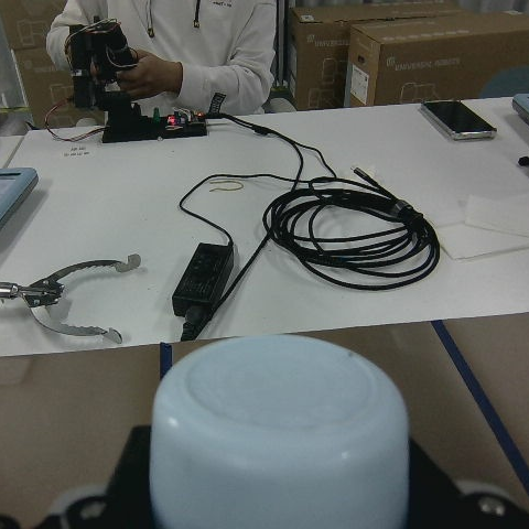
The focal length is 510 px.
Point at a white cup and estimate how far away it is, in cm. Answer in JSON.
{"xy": [279, 432], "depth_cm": 10.1}
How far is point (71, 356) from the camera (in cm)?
43.9
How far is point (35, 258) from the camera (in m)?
0.681
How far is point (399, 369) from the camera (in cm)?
41.4
